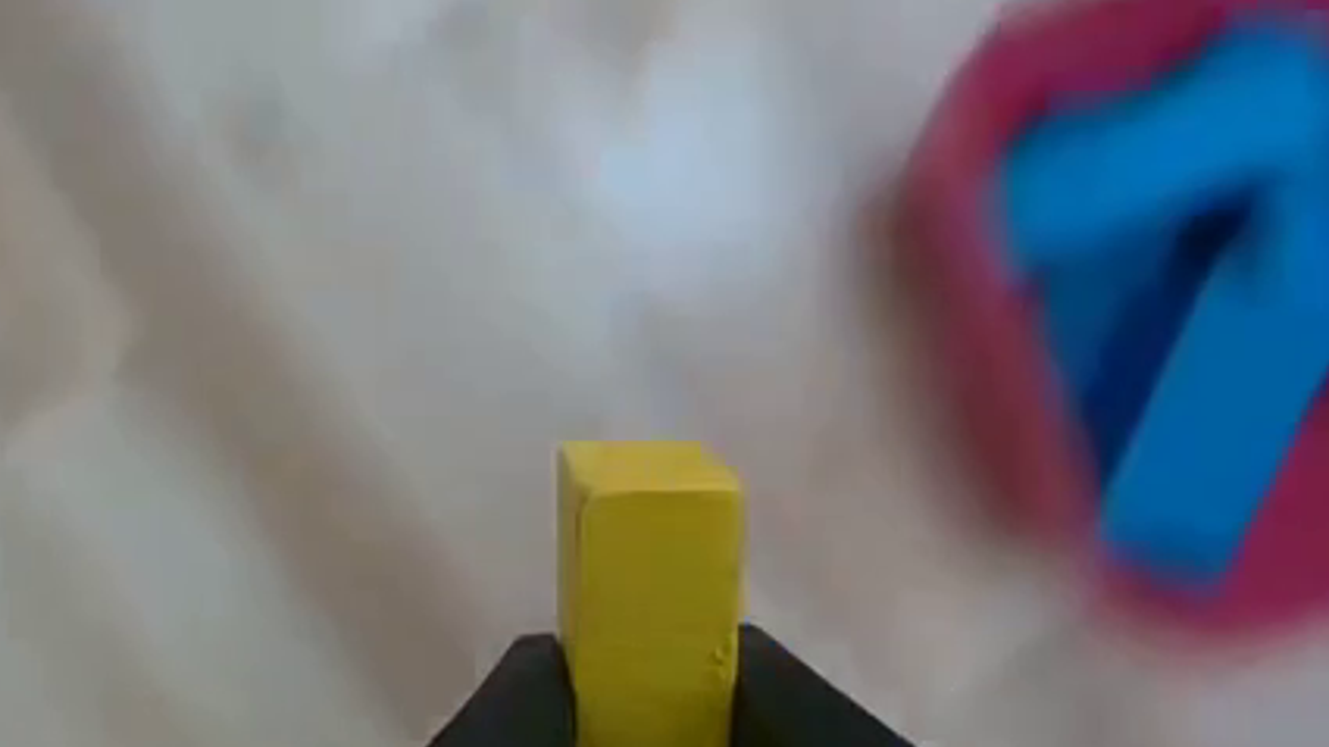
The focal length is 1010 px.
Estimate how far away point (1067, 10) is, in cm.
23.9
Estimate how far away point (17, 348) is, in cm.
26.7
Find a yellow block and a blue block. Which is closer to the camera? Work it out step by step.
Yellow block: pixel (648, 492), depth ≈ 8.6 cm
Blue block: pixel (1121, 170), depth ≈ 21.3 cm
Depths: 8.6 < 21.3
Closer to the camera: yellow block
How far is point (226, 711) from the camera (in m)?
0.270
